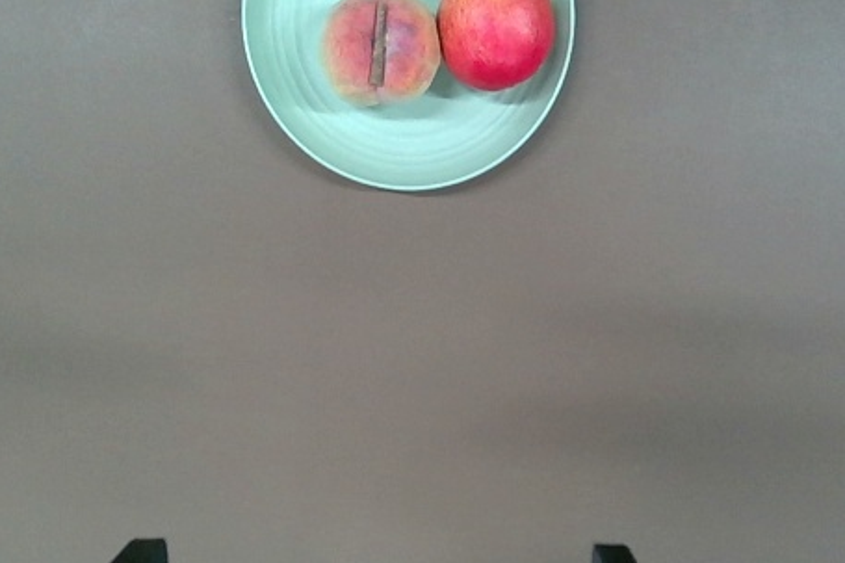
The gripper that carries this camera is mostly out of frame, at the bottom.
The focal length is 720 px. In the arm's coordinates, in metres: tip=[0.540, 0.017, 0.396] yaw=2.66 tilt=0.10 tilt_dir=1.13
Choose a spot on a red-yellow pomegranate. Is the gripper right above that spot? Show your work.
Red-yellow pomegranate: at (496, 26)
Where the gripper would land: (411, 266)
Error right in the picture ≈ 0.056 m
Error up in the picture ≈ 0.163 m
Picture right, in the arm's axes = (cos(yaw), sin(yaw)) = (cos(2.66), sin(2.66)) = (-0.886, 0.463)
Picture up, in the arm's axes = (-sin(yaw), cos(yaw)) = (-0.463, -0.886)
Move = error right × picture right + error up × picture up = 0.056 × (-0.886, 0.463) + 0.163 × (-0.463, -0.886) = (-0.125, -0.118) m
New position = tip + move = (0.540, 0.017) + (-0.125, -0.118) = (0.415, -0.101) m
Distance to move = √((-0.125)² + (-0.118)²) = 0.172 m
Lined up (within 0.02 m)? 0.172 ≥ 0.02, so no
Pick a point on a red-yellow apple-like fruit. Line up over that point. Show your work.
Red-yellow apple-like fruit: at (381, 49)
Where the gripper would land: (411, 266)
Error right in the picture ≈ -0.015 m
Error up in the picture ≈ 0.150 m
Picture right, in the arm's axes = (cos(yaw), sin(yaw)) = (cos(2.66), sin(2.66)) = (-0.886, 0.463)
Picture up, in the arm's axes = (-sin(yaw), cos(yaw)) = (-0.463, -0.886)
Move = error right × picture right + error up × picture up = -0.015 × (-0.886, 0.463) + 0.150 × (-0.463, -0.886) = (-0.056, -0.140) m
New position = tip + move = (0.540, 0.017) + (-0.056, -0.140) = (0.484, -0.123) m
Distance to move = √((-0.056)² + (-0.140)²) = 0.151 m
Already lined up (within 0.02 m)? 0.151 ≥ 0.02, so no
